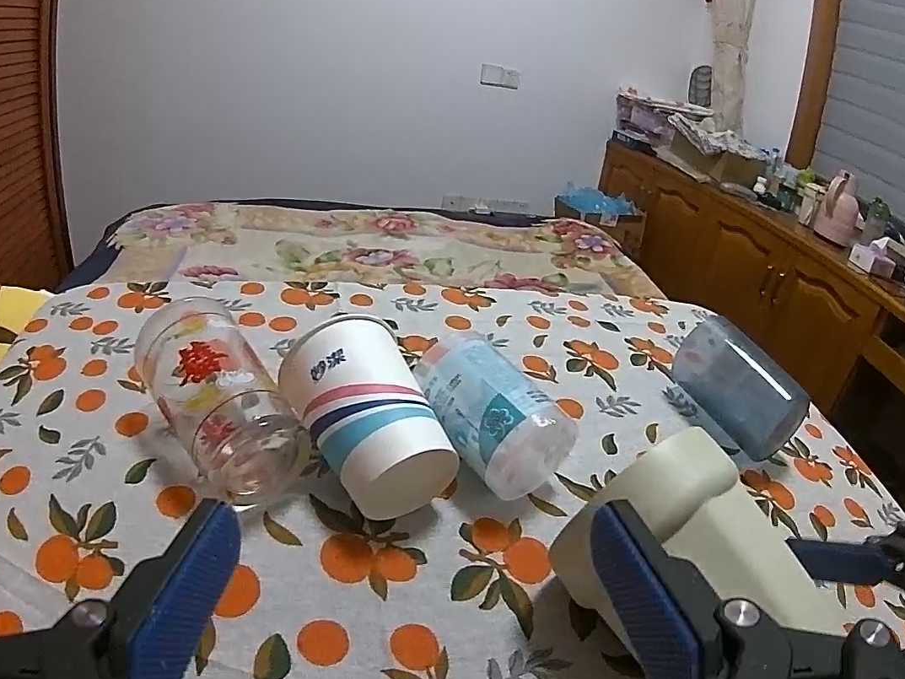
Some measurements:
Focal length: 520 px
Is the white paper cup at pixel x=345, y=379 to the left or right of the translucent plastic cup at pixel x=209, y=382 in the image? right
Is the white paper cup at pixel x=345, y=379 more than 3.3 cm wide from edge to edge? (yes/no) Yes.
